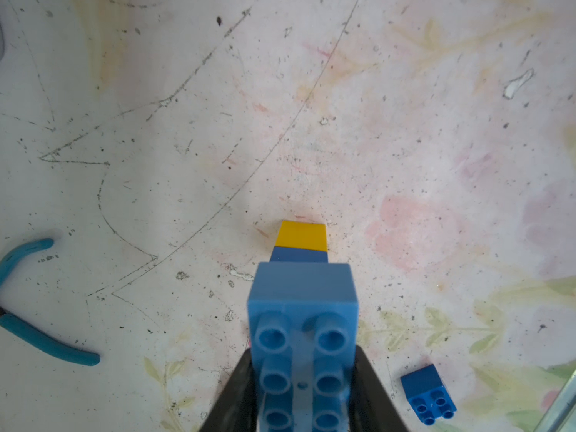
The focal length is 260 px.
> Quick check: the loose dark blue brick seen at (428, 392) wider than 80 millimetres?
No
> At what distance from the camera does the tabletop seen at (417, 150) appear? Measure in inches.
6.6 inches
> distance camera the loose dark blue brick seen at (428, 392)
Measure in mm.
211 millimetres
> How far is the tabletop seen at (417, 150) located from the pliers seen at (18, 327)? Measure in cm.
35.4 centimetres
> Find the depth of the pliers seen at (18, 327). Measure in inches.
8.9 inches
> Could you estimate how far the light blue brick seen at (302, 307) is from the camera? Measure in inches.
2.9 inches
